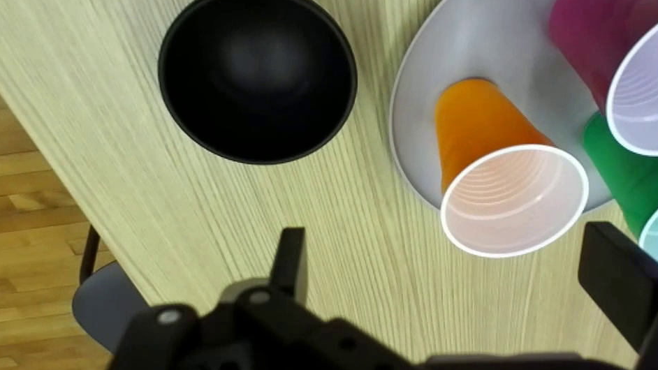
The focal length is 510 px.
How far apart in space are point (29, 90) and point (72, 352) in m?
1.64

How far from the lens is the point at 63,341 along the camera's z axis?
1.71 m

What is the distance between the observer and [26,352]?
173.5 centimetres

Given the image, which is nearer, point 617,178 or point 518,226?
point 518,226

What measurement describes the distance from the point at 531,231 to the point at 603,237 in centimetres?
21.2

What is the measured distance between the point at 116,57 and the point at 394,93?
0.20 meters

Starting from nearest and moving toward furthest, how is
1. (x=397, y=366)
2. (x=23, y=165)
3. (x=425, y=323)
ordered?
1. (x=397, y=366)
2. (x=425, y=323)
3. (x=23, y=165)

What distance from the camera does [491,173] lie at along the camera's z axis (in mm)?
384

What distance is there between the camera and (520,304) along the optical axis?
0.58 meters

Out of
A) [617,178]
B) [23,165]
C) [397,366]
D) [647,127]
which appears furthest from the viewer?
[23,165]

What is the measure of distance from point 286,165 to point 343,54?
14.3 cm

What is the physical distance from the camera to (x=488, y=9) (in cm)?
35.9

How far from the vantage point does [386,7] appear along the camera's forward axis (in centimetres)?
35.8

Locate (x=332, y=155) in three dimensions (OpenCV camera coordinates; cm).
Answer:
(0.3, -2.5, 43.3)

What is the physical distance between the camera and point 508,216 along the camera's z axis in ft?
1.19

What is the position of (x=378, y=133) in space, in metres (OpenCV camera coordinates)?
(0.042, -0.043, 0.423)

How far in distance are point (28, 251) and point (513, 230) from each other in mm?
1473

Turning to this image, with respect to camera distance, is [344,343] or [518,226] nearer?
[344,343]

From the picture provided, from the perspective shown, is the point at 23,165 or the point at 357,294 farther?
the point at 23,165

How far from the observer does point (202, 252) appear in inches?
19.45

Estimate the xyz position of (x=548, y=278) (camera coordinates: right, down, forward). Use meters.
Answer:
(0.243, 0.104, 0.554)

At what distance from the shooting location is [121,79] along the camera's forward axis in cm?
38.0

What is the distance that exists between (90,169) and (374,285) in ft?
0.97
